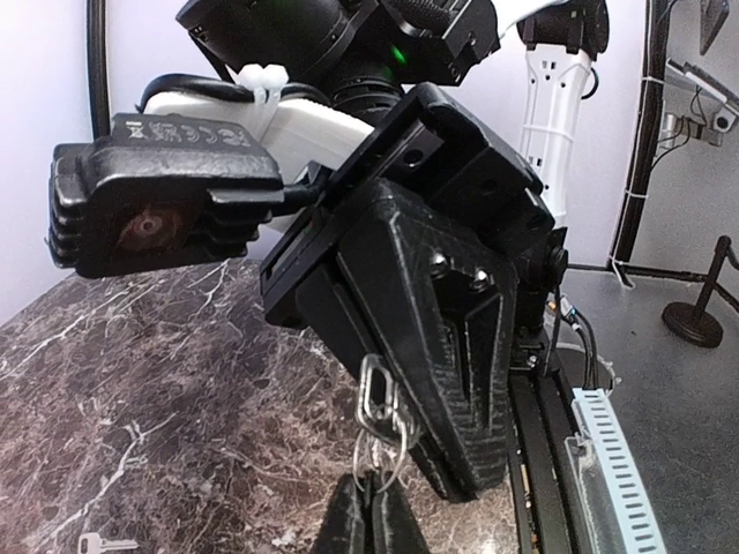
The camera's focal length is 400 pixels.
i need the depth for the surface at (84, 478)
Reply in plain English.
The range from the camera to the surface at (84, 478) is 25.6 cm.
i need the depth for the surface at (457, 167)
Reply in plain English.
The range from the camera to the surface at (457, 167) is 11.1 cm.
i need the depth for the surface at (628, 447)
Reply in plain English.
The range from the camera to the surface at (628, 447) is 29.3 cm.
